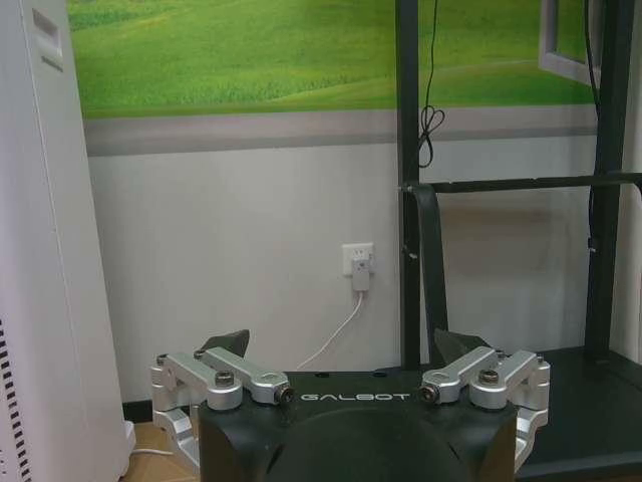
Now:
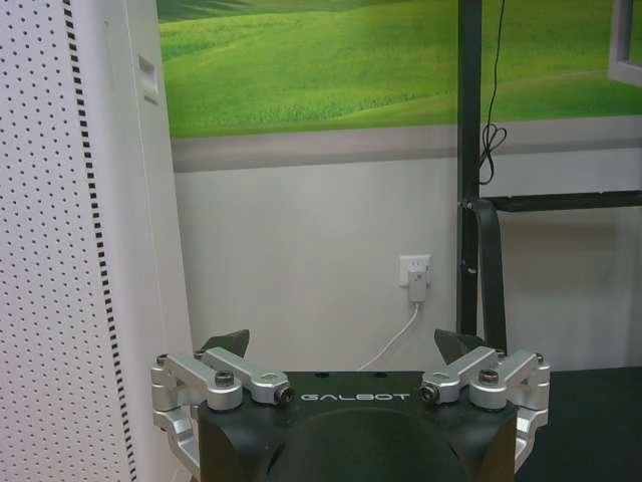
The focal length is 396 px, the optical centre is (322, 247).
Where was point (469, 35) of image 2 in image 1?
[406, 16]
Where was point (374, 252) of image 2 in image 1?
[316, 241]
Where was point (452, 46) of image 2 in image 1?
[390, 29]
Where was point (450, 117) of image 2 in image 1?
[390, 102]
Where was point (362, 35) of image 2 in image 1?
[298, 13]
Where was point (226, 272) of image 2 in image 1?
[156, 265]
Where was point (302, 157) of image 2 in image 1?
[237, 140]
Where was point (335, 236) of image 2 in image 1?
[274, 224]
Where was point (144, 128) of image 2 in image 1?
[44, 94]
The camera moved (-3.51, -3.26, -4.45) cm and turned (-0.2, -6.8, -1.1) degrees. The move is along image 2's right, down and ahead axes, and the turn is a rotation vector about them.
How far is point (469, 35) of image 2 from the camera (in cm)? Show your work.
Same point in image 1: (406, 16)
Lens distortion: small
With the camera's turn undone = (406, 16) rotated by (0.2, 6.8, 1.1) degrees = (462, 8)
Disparity in y = 8 - 35 = -27 px
Pixels from centre = 8 - 247 = -239 px
Depth = (focal length * move down - pixels from centre * move ahead) / disparity = (396 * (-3.26) - (-239) * (-4.45)) / (-27) = (-1290.96 - 1063.55) / (-27) = -2354.51 / (-27) = 87.2 cm
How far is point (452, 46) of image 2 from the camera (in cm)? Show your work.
Same point in image 1: (390, 29)
Lens distortion: small
With the camera's turn undone = (390, 29) rotated by (0.2, 6.8, 1.1) degrees = (444, 23)
Disparity in y = 23 - 46 = -23 px
Pixels from centre = 23 - 247 = -224 px
Depth = (focal length * move down - pixels from centre * move ahead) / disparity = (396 * (-3.26) - (-224) * (-4.45)) / (-23) = (-1290.96 - 996.8) / (-23) = -2287.76 / (-23) = 99.5 cm
